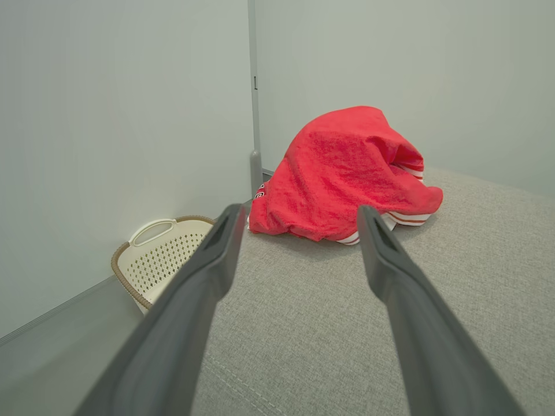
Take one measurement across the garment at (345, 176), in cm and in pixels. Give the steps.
True size ≈ 21.9 cm
Endpoints: (252, 204), (420, 155)
Size in pixels = √((420 − 252)² + (204 − 155)²) = 175 px
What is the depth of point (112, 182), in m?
0.571
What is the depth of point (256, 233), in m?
0.349
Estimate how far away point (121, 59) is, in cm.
50.7
